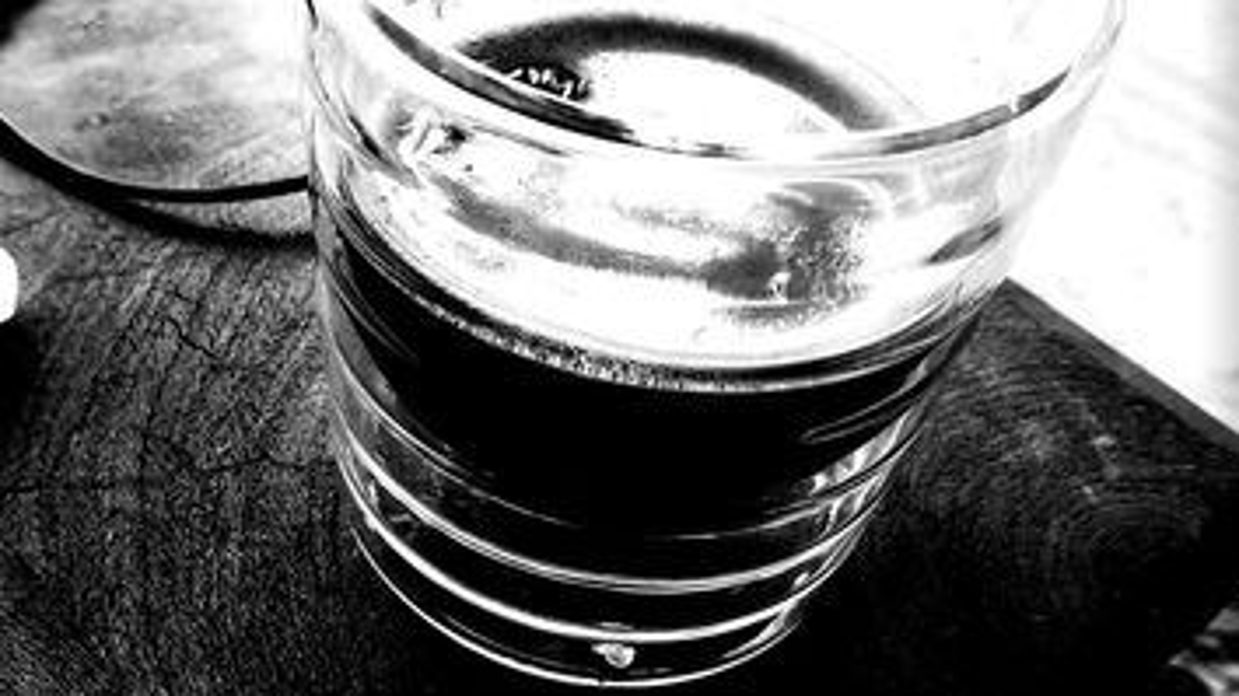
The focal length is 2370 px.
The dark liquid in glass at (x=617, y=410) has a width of 6.4 centimeters.
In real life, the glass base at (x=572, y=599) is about 4.8 centimeters long.
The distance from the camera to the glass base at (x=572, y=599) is 25.2 centimeters.
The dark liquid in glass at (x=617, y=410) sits 23.1 centimeters from the camera.
